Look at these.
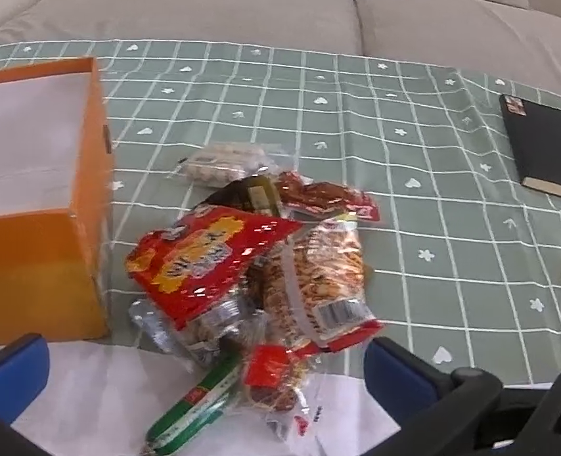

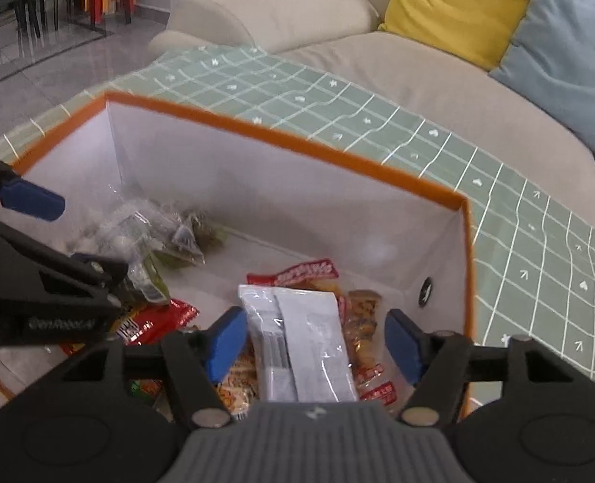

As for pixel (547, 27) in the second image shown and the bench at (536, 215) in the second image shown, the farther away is pixel (547, 27) in the second image shown.
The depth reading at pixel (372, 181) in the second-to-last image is 47.0cm.
